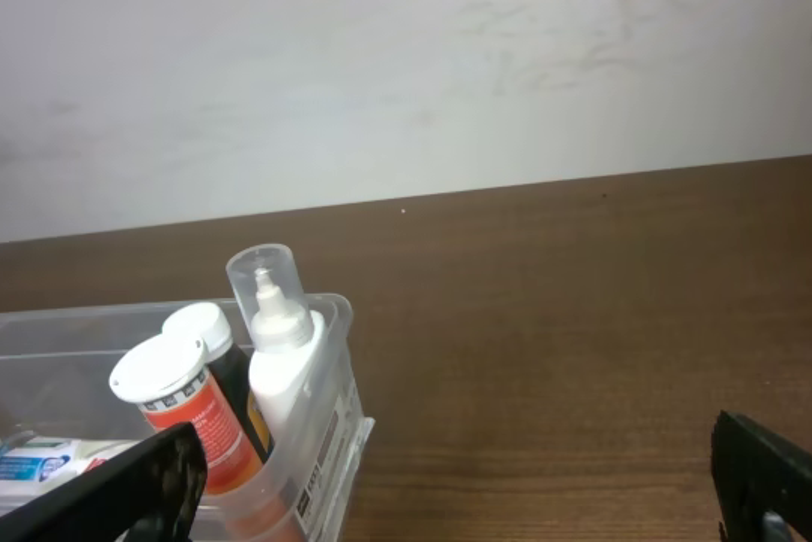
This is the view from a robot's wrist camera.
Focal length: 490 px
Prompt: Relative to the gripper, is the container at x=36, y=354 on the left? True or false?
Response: true

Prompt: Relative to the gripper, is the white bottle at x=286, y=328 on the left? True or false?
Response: true

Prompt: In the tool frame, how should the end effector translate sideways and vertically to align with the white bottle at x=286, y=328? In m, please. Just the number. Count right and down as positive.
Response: -0.070, 0.046

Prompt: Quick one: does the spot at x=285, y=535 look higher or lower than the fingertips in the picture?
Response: lower

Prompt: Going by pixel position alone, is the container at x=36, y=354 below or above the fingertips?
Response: above

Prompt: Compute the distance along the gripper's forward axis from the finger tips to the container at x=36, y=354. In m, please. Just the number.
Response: 0.194

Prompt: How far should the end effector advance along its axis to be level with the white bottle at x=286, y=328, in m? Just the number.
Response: 0.118

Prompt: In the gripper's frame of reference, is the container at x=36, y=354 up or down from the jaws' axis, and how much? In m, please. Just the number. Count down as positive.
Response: 0.113

